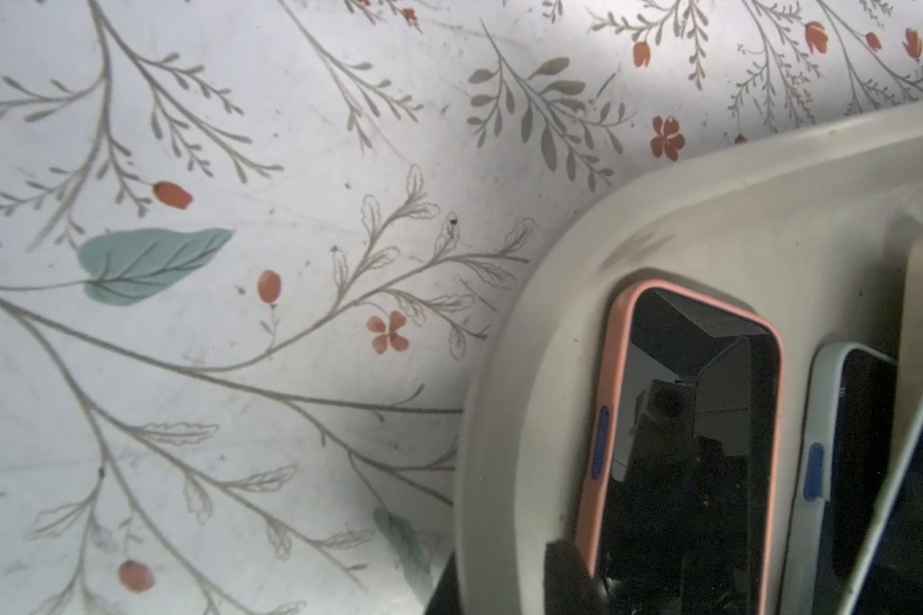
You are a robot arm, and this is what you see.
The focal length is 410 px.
the pink-cased phone @ (589, 520) along-axis distance ahead of gripper: 0.02 m
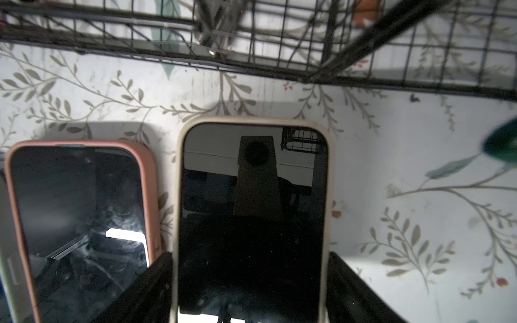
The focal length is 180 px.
the pink-cased phone @ (135, 148) along-axis distance ahead of gripper: 0.02 m
